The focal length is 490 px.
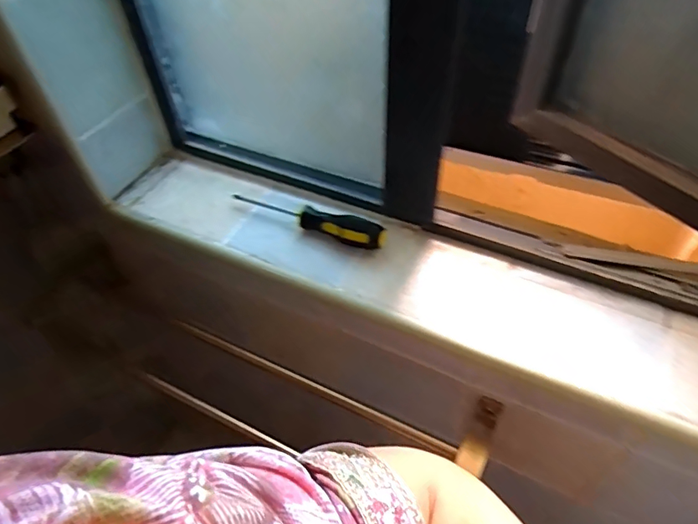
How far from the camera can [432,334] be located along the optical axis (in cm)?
47.0

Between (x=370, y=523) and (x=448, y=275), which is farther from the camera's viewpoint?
(x=448, y=275)

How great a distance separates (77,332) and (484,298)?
1.936 ft

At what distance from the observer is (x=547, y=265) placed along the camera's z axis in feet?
1.728

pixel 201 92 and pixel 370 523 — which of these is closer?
pixel 370 523

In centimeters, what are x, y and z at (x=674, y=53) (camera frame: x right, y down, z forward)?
(33.2, -21.2, 50.2)

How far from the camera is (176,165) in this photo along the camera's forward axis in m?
0.675

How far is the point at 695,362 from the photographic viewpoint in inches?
17.30

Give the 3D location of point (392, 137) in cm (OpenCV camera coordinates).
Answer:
(4.4, -12.6, 50.0)

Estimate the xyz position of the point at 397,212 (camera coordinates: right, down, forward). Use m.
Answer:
(0.057, -0.058, 0.577)

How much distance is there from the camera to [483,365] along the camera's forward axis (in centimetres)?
45.7

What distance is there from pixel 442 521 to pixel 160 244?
0.496m

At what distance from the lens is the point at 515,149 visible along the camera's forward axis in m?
0.820

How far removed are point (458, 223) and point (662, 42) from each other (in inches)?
10.77

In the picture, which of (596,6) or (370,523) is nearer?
(370,523)

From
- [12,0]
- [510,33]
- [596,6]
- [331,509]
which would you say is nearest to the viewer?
[331,509]

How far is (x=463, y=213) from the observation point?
1.897 ft

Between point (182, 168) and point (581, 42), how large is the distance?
52.3cm

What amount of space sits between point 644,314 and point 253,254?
408 mm

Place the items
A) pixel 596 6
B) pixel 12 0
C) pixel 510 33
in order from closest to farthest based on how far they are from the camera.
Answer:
1. pixel 12 0
2. pixel 596 6
3. pixel 510 33

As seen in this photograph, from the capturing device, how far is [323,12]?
504 mm

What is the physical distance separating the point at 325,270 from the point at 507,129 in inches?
16.36

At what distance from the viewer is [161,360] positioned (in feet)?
2.620
